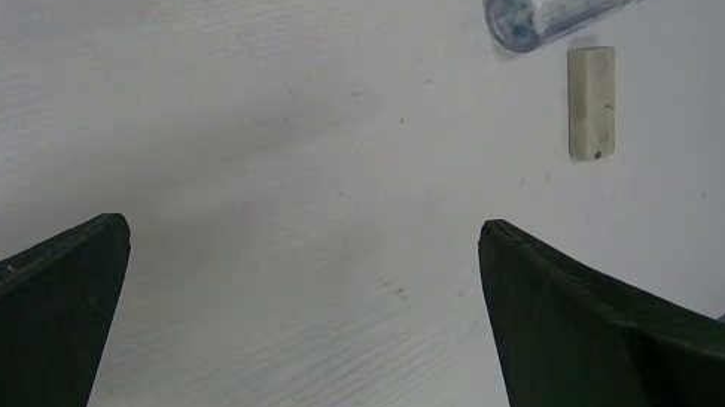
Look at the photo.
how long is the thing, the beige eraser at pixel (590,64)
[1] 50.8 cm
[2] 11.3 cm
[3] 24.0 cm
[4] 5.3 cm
4
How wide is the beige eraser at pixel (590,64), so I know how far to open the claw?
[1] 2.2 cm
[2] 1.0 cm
1
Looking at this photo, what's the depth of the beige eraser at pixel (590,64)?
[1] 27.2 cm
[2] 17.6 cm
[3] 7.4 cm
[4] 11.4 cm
1
